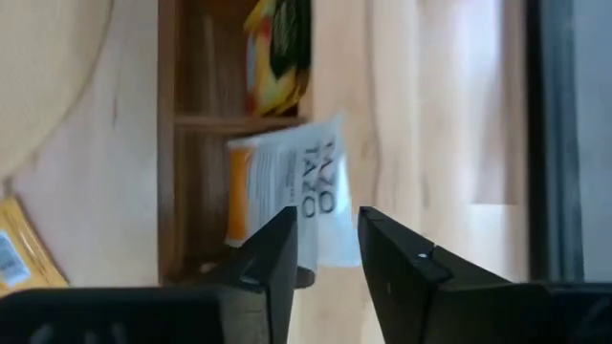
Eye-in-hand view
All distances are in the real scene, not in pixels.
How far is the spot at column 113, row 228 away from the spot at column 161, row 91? 93mm.
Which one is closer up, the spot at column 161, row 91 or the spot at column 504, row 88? The spot at column 161, row 91.
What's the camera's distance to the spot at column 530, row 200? 248mm.
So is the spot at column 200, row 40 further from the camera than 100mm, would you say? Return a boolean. True
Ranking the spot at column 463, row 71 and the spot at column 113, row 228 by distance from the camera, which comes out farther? The spot at column 463, row 71.
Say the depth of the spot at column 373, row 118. 227mm.
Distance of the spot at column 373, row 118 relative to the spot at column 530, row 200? 146mm.
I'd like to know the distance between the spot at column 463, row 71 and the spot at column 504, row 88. 39mm.
